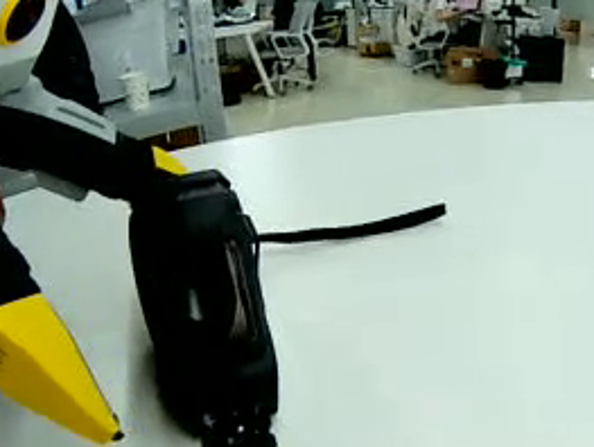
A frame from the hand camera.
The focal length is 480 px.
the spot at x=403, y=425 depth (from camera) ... 6.7 in
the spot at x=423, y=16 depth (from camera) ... 189.6 in
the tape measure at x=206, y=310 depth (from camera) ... 6.3 in
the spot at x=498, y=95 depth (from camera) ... 152.6 in
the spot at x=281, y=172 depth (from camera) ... 16.9 in
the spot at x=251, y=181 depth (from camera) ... 16.4 in
